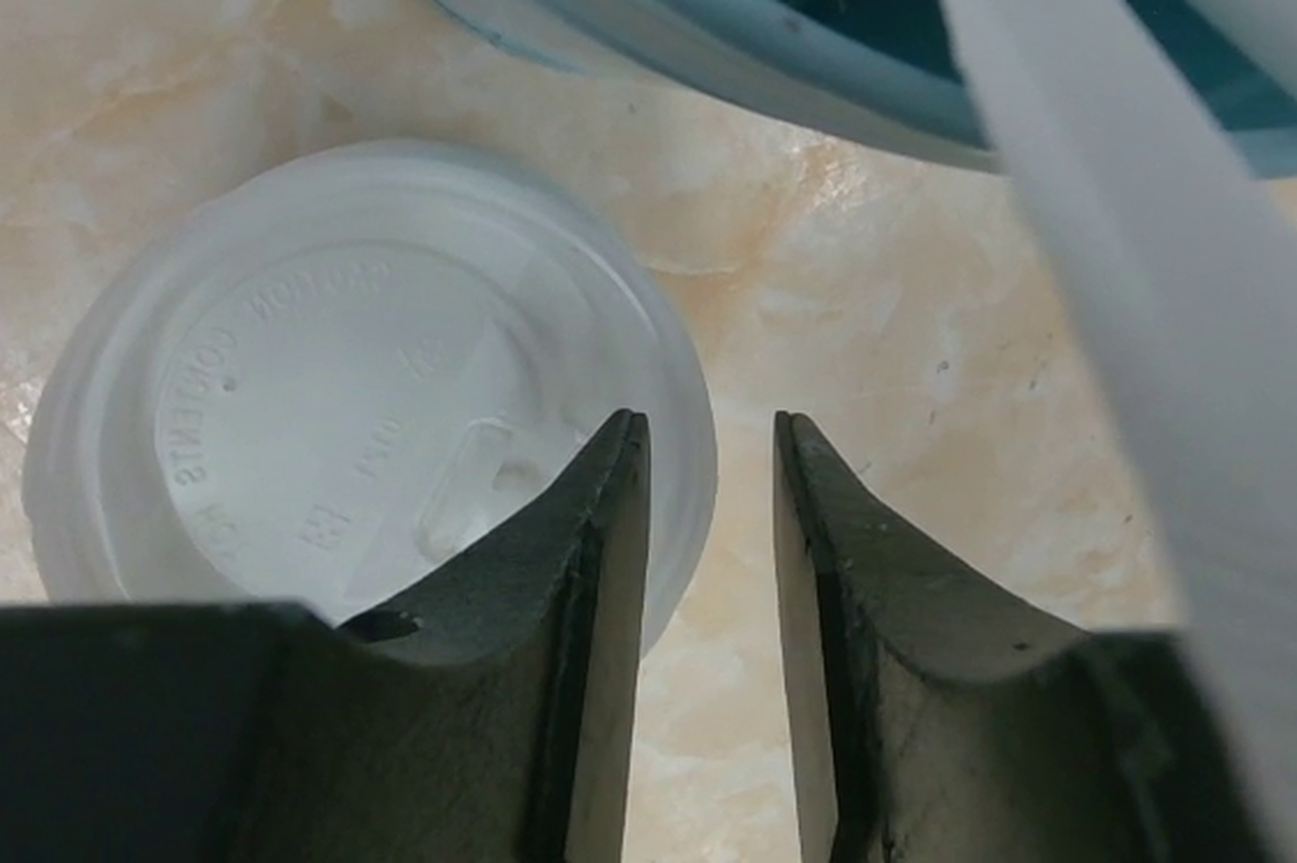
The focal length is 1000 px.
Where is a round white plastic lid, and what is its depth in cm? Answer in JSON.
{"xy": [349, 365], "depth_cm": 13.7}
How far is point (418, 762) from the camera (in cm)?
4.8
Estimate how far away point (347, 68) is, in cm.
17.9
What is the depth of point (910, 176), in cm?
21.2
